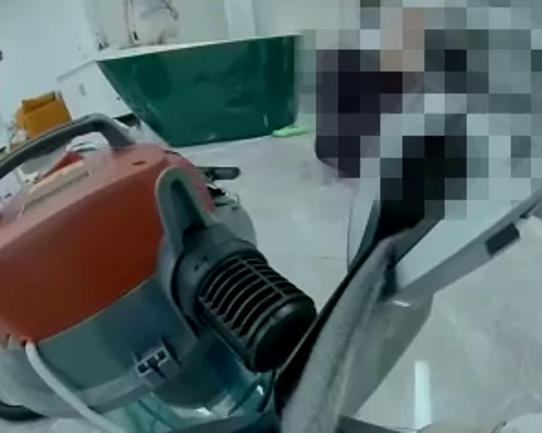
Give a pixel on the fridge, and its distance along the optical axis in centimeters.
The camera can't see the fridge from here.

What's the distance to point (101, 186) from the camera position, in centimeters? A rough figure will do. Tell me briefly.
Depth: 15 centimeters.

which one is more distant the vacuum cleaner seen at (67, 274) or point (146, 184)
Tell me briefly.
Looks like point (146, 184).

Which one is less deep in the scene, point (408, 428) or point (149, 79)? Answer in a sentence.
Point (408, 428) is in front.

